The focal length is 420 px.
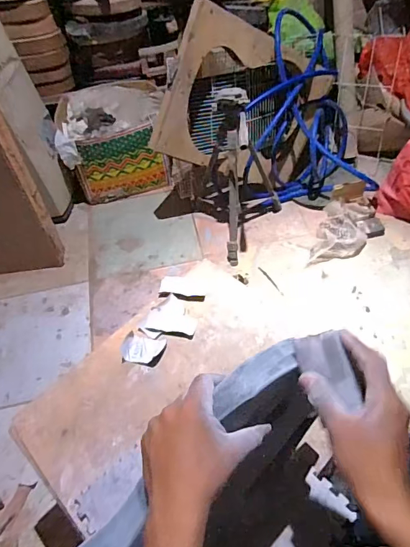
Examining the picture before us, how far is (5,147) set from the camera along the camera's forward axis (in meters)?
1.158

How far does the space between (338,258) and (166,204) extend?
65.6 centimetres

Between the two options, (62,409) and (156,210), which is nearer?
(62,409)

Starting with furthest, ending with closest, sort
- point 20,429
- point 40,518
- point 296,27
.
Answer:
point 296,27, point 40,518, point 20,429

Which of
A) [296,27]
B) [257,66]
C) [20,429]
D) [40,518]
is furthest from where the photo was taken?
[296,27]

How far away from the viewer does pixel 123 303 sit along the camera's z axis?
1390mm

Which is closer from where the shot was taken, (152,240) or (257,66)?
(257,66)

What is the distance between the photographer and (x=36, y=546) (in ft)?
3.215

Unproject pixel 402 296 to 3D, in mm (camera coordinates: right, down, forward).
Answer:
(614, 72, 1317)

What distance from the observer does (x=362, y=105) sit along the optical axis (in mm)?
1574

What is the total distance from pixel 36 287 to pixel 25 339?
207 millimetres

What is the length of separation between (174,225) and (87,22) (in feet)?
2.663

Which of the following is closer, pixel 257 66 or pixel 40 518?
pixel 40 518

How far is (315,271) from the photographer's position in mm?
1396

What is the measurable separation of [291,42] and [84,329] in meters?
1.192

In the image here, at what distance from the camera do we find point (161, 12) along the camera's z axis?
1612mm

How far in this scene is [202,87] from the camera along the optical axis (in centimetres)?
134.7

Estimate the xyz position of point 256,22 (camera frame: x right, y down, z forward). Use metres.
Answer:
(0.199, -0.978, 1.651)

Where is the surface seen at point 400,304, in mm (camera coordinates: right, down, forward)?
(598, 94, 1294)

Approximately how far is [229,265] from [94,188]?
61.0cm

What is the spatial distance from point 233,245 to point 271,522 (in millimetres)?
952

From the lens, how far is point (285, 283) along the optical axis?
4.517ft

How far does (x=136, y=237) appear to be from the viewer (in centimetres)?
157.0
